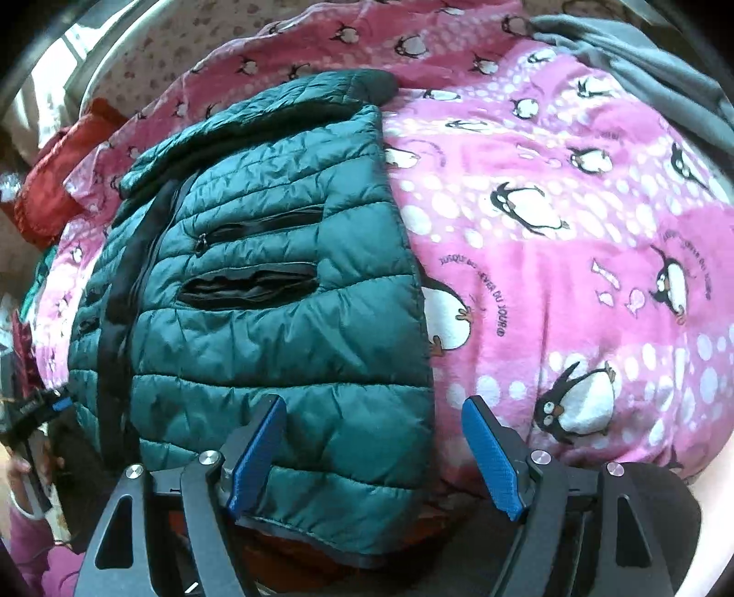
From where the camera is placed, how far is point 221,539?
42 millimetres

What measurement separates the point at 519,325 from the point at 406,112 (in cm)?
29.5

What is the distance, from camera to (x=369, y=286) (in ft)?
0.419

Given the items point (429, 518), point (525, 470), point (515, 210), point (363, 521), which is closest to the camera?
point (525, 470)

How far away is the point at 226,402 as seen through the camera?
0.131 meters

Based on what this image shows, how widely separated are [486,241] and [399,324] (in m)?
0.085

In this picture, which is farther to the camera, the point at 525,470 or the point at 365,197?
the point at 365,197

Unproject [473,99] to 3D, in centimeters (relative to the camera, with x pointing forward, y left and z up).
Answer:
(27.1, -13.9, 30.3)

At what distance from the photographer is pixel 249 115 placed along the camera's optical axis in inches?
9.06

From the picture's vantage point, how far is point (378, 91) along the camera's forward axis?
26.6 cm

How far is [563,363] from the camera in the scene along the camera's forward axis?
0.121 m

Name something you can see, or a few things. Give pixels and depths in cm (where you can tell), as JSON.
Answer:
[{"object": "black central zipper", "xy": [124, 276]}, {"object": "blanket", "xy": [574, 257], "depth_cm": 13.6}, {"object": "red cushion", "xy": [60, 179]}, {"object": "jacket", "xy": [257, 294], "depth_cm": 14.5}]

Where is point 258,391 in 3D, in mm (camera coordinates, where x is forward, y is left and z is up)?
(130, 55, -32)

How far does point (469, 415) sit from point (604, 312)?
0.100 metres

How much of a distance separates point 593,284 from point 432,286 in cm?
9.9

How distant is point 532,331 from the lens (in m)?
0.130

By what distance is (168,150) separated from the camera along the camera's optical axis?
0.240 m

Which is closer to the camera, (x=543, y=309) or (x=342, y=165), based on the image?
(x=543, y=309)
